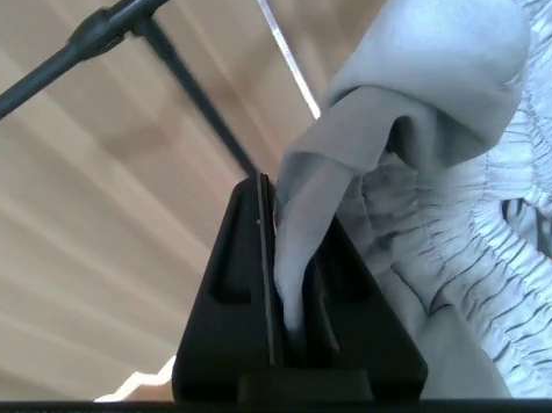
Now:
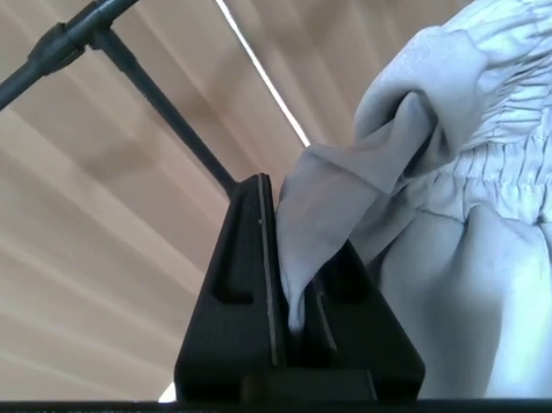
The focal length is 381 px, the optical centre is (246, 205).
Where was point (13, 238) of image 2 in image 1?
[29, 212]
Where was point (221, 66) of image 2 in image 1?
[248, 51]
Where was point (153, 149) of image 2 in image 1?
[174, 131]
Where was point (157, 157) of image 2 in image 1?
[177, 139]
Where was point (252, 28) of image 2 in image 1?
[286, 14]
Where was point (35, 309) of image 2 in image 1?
[47, 281]
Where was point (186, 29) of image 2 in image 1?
[216, 11]
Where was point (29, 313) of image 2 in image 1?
[41, 285]
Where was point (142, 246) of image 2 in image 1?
[155, 226]
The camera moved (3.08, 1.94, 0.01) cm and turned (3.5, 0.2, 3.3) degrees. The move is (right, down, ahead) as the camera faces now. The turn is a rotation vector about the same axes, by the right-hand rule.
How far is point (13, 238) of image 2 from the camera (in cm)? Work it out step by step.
In image 1: (29, 212)
Lens distortion: small
With the camera's turn undone = (29, 212) rotated by (-3.5, -0.2, -3.3) degrees = (28, 248)
Shift in x = 28 - 13 = 15 px
Pixels from centre = 28 - 246 = -218 px
Depth = (focal length * move right - pixels from centre * move ahead) / shift = (381 * 3.08 - (-218) * 0.01) / 15 = (1173.48 - (-2.18)) / 15 = 1175.66 / 15 = 78.4 cm
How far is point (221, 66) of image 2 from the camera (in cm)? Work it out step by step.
In image 1: (248, 51)
Lens distortion: small
With the camera's turn undone = (248, 51) rotated by (-3.5, -0.2, -3.3) degrees = (239, 78)
Shift in x = 239 - 221 = 18 px
Pixels from centre = 239 - 246 = -7 px
Depth = (focal length * move right - pixels from centre * move ahead) / shift = (381 * 3.08 - (-7) * 0.01) / 18 = (1173.48 - (-0.07)) / 18 = 1173.55 / 18 = 65.2 cm
